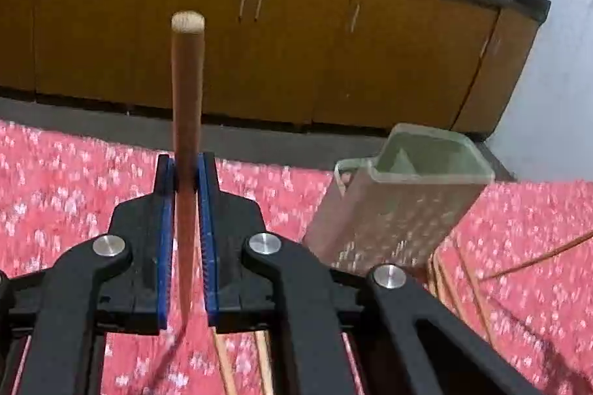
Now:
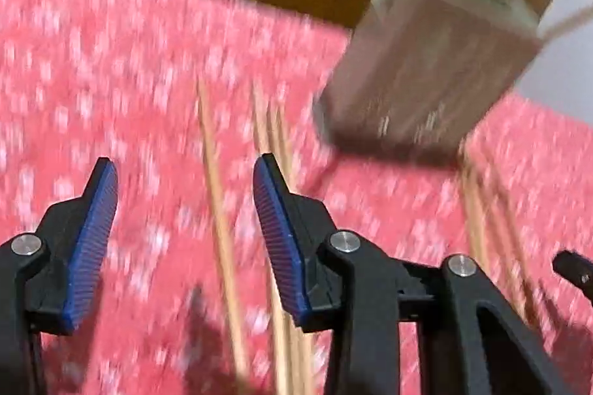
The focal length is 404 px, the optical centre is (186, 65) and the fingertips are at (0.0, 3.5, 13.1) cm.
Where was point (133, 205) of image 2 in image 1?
[157, 357]
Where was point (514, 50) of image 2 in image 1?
[463, 192]
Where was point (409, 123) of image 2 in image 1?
[376, 258]
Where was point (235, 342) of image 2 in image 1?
out of view
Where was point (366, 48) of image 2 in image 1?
[332, 213]
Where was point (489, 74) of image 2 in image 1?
[444, 211]
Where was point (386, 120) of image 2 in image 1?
[354, 261]
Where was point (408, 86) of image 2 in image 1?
[370, 237]
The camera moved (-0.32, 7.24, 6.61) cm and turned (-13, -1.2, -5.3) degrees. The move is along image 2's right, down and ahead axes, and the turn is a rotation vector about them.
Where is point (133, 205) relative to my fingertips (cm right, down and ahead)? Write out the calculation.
Match in image 1: (157, 357)
Lens distortion: too large to triangulate
Depth by eye ≈ 21.0 cm
Right of the camera ≈ -2.9 cm
Down from the camera ≈ 7.7 cm
Offset = (right, down, depth) - fingertips = (-2.9, 7.7, 21.0) - (0.0, 3.5, 13.1) = (-2.9, 4.2, 7.9) cm
Would the fingertips close on that exact spot? no
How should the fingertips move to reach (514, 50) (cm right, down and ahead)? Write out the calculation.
Match in image 1: (463, 192)
Lens distortion: too large to triangulate
Depth by eye ≈ 20.4 cm
Right of the camera ≈ 22.0 cm
Down from the camera ≈ -1.0 cm
Offset = (right, down, depth) - fingertips = (22.0, -1.0, 20.4) - (0.0, 3.5, 13.1) = (22.0, -4.5, 7.3) cm
Would the fingertips close on that exact spot? no
